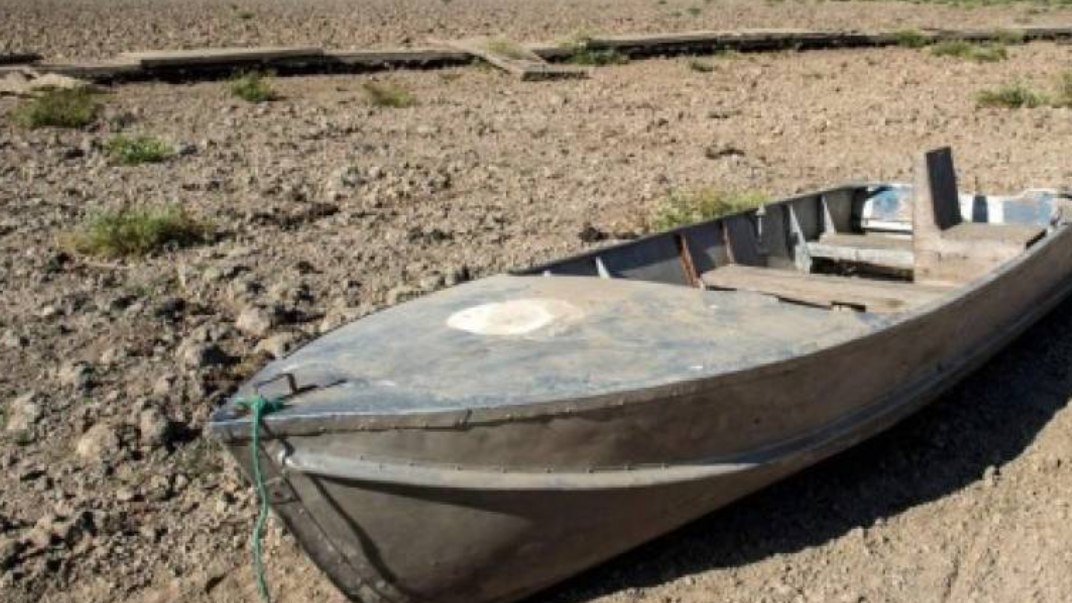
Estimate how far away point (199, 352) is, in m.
5.36
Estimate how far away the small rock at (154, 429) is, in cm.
468.4
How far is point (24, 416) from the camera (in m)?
4.75
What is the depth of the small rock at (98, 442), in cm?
456.6
